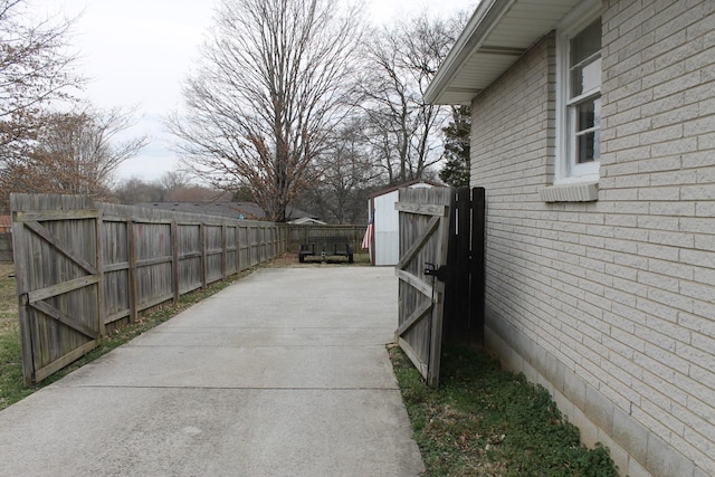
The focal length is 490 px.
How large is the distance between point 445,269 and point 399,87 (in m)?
30.4

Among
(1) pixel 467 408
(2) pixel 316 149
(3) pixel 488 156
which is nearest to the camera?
(1) pixel 467 408

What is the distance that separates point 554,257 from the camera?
13.2 ft

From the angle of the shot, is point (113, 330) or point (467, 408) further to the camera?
point (113, 330)

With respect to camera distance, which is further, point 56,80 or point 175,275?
point 56,80

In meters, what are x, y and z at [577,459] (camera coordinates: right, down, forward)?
(1.39, 1.40, 3.13)

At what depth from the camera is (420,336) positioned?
5066 mm

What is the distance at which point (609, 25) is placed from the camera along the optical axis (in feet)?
10.5

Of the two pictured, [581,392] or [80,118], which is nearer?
[581,392]

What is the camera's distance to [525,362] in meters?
4.60

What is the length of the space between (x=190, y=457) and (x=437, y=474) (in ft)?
5.51

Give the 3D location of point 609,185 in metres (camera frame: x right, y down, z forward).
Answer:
(1.59, -0.33, 3.11)

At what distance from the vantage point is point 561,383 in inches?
150

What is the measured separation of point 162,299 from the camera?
884cm

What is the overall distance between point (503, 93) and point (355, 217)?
3634 cm

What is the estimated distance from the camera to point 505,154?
17.6 feet

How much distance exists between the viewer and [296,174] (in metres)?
27.2

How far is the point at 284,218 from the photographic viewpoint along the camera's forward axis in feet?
92.4

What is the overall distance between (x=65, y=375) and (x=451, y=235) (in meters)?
4.42

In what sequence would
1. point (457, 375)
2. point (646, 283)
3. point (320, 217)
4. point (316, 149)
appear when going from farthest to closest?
1. point (320, 217)
2. point (316, 149)
3. point (457, 375)
4. point (646, 283)

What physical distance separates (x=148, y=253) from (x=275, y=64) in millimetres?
21194

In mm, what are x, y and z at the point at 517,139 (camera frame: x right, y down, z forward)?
(1610, -998, 4949)

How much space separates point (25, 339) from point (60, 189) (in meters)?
13.8
